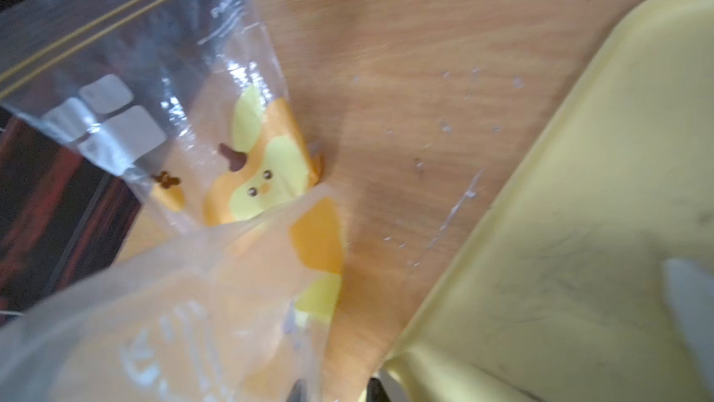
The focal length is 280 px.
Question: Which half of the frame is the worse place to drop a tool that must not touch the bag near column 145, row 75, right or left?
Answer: left

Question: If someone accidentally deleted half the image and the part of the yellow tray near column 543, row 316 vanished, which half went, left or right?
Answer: right

